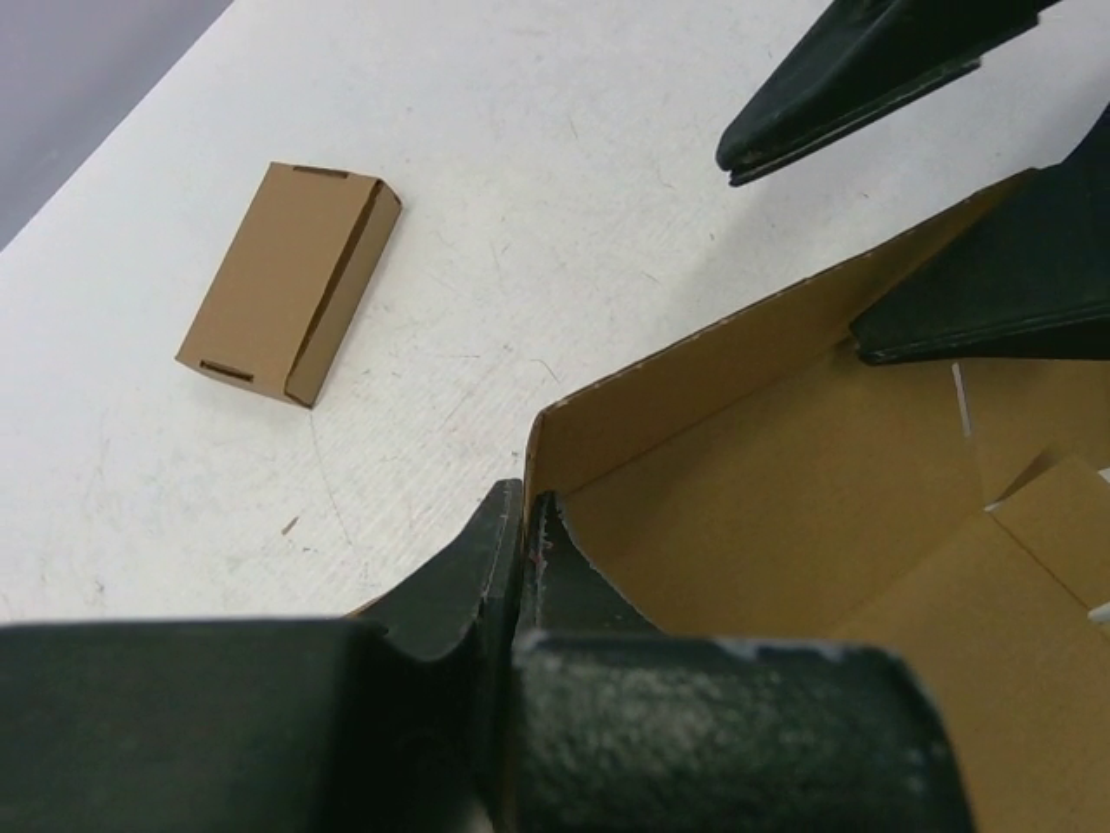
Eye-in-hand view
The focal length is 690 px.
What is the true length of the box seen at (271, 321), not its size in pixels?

approximately 132 millimetres

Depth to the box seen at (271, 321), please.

approximately 365 millimetres

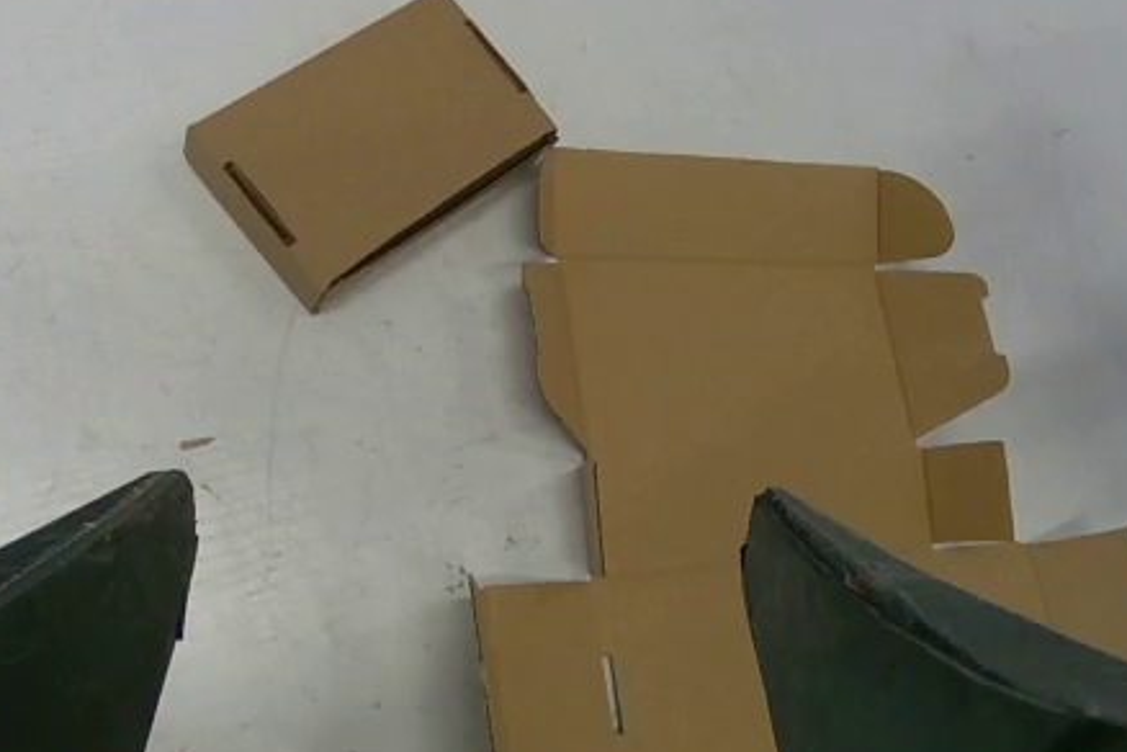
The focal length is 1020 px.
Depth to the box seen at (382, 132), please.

approximately 406 millimetres

